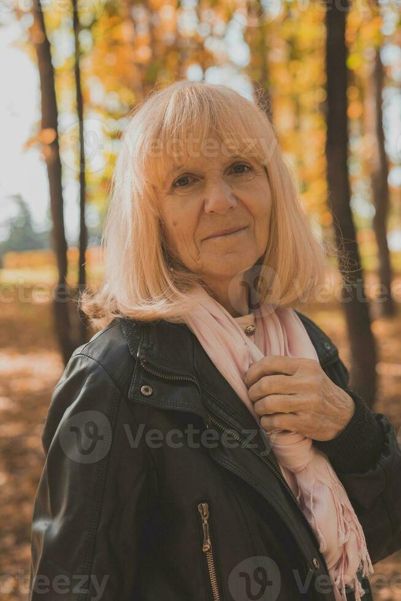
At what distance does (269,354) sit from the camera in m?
1.82

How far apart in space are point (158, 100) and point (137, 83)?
6875mm

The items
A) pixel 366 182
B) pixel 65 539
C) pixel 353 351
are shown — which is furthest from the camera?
pixel 366 182

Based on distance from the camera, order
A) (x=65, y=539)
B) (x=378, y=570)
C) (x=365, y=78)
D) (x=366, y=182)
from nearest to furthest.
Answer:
(x=65, y=539) < (x=378, y=570) < (x=365, y=78) < (x=366, y=182)

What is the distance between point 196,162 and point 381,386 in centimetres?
663

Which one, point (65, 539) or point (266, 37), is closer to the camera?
point (65, 539)

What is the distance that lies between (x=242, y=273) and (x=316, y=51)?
311 inches

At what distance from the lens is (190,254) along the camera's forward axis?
1719 mm

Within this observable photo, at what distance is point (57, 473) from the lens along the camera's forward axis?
4.74 feet

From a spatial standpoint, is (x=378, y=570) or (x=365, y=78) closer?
(x=378, y=570)

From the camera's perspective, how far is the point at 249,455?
1461 millimetres

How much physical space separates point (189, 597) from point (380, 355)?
8.53 metres

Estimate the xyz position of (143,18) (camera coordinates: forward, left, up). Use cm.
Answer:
(832, 87, 427)

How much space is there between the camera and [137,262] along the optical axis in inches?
67.6

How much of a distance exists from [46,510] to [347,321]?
3733 millimetres

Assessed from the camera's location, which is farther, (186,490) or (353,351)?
(353,351)

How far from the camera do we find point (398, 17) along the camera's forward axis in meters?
4.69

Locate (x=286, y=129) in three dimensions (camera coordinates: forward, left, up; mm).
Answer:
(15812, -2476, 4925)

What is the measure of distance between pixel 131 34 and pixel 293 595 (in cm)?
831

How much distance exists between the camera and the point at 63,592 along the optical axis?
4.38ft

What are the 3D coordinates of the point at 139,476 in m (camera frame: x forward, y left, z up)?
(1.41, 0.16, -0.45)

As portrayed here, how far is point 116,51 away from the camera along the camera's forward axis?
7488 millimetres

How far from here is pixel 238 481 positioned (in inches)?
57.2
